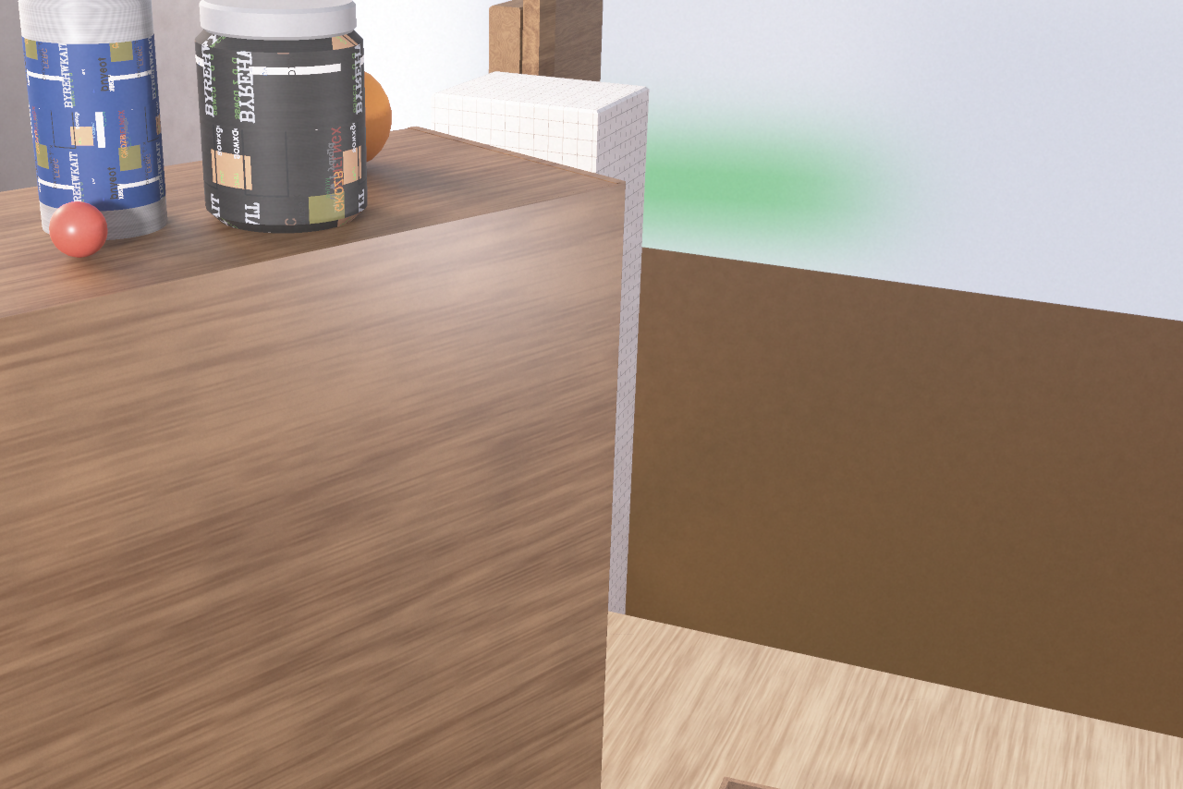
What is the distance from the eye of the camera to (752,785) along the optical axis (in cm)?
117.7

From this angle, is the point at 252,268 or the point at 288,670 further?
the point at 288,670

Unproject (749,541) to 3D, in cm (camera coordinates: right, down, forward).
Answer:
(36.3, 33.9, 347.0)

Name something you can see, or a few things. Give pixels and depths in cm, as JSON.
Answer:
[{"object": "ball", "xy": [78, 229], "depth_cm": 71.1}]

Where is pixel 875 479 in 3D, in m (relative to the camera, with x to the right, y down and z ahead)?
(0.719, 0.214, 3.815)

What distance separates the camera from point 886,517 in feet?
11.844

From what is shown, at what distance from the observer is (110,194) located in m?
0.748

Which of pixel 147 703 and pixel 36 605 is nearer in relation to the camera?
pixel 36 605

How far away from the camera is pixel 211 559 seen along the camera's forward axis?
75.9 centimetres

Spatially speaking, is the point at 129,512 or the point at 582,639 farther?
the point at 582,639

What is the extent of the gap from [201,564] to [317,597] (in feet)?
0.269

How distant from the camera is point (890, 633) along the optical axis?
3.108 meters

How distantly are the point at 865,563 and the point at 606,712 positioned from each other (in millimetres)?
2009

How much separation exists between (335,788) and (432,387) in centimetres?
24.1

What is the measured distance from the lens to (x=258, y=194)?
0.764 meters

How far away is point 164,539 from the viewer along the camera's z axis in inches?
28.94

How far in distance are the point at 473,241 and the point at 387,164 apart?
13.0 cm

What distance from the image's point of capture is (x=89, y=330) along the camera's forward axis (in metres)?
0.674
